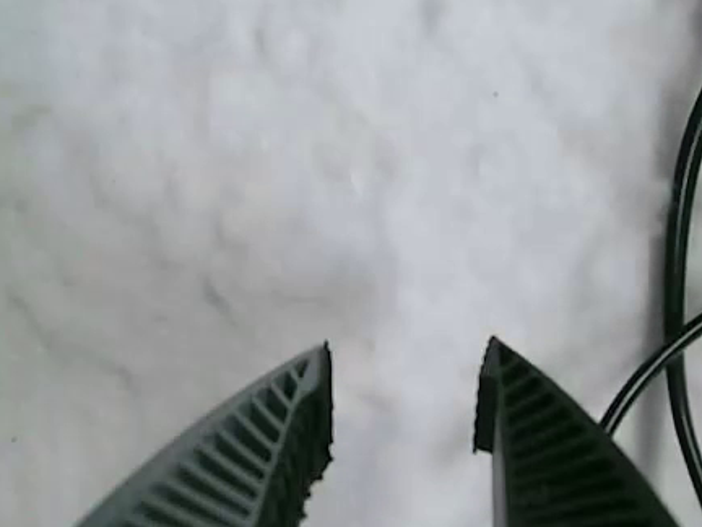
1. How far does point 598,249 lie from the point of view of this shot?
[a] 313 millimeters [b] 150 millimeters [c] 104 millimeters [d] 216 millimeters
b
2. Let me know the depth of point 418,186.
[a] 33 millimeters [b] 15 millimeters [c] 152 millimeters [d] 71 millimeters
c
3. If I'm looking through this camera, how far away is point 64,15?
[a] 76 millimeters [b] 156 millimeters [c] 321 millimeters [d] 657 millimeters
b
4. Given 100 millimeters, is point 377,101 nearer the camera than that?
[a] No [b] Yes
a
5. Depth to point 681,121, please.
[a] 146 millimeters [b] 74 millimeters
a
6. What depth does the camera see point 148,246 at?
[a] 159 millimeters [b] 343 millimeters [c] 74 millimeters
a
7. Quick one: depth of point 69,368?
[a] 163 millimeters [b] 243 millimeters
a
